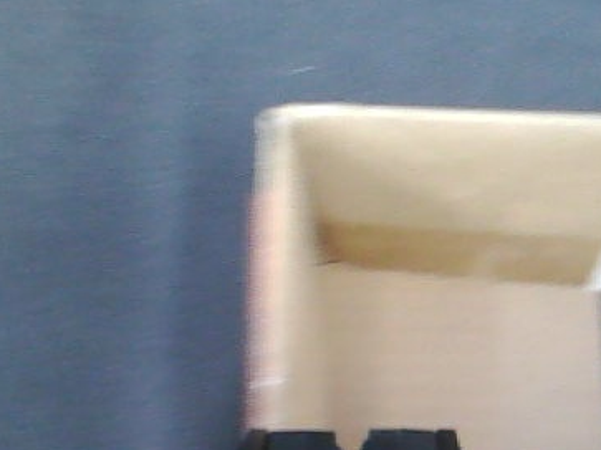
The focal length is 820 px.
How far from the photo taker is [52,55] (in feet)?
1.150

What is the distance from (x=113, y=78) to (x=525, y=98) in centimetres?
17.1

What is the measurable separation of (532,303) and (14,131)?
0.215 m

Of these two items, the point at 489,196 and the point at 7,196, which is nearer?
the point at 489,196

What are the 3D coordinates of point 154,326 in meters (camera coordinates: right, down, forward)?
(-0.055, 0.038, 0.310)

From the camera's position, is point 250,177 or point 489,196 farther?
point 250,177

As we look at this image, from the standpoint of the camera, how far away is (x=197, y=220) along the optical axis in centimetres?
32.3

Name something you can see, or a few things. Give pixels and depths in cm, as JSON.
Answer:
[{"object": "open carton", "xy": [487, 371], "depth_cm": 29.0}]

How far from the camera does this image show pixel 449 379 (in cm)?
29.0

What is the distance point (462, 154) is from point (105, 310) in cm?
16.1

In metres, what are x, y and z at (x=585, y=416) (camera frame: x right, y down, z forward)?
(0.100, 0.067, 0.284)

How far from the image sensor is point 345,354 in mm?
296

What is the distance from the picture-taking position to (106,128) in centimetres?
33.9

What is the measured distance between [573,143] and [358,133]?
5.3cm

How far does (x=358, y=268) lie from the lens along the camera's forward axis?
1.009 ft

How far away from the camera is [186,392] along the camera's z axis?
11.84 inches

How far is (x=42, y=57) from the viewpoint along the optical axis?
35.0 centimetres
